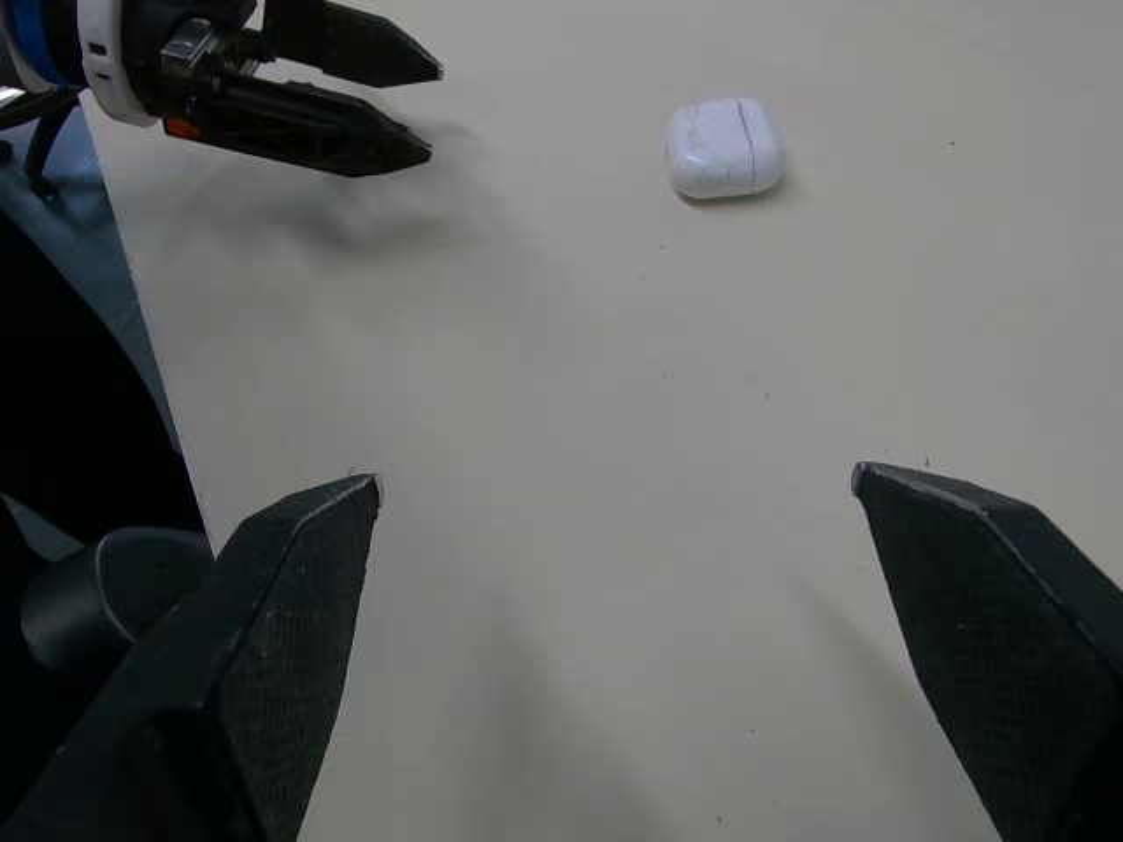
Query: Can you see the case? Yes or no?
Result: yes
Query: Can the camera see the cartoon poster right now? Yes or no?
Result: no
